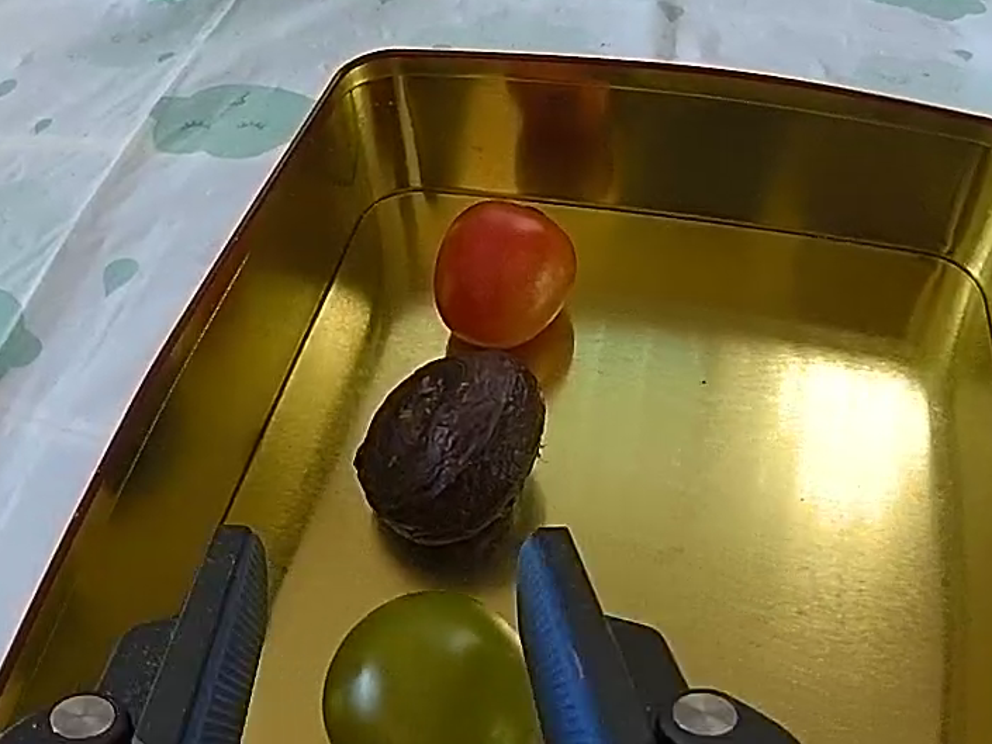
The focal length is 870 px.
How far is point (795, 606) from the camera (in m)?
0.15
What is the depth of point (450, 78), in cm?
21.0
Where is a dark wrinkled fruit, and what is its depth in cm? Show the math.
Position in the image: (446, 456)
Opposite edges: (405, 538), (498, 352)
Apparent size = sqrt((498 - 405)^2 + (538 - 352)^2) = 208 px
True size ≈ 4.0 cm
Depth = focal length * true size / apparent size = 870 * 4.0 / 208 = 16.7 cm
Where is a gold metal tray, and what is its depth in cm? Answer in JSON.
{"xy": [836, 443], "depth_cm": 17.5}
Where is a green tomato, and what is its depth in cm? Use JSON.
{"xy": [431, 716], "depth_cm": 12.4}
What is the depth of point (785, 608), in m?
0.15
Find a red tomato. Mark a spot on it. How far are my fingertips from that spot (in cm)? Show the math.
Where the fingertips would meet: pixel (387, 554), depth ≈ 13.1 cm
Red tomato: pixel (501, 266), depth ≈ 19.0 cm
Ahead = object depth - fingertip depth = 19.0 - 13.1 = 5.9 cm
Right of the fingertips ≈ 2.5 cm
Down from the fingertips ≈ -4.9 cm
Straight-line distance = sqrt(ahead^2 + right^2 + down^2) = sqrt(5.9^2 + 2.5^2 + (-4.9)^2) = 8.1 cm
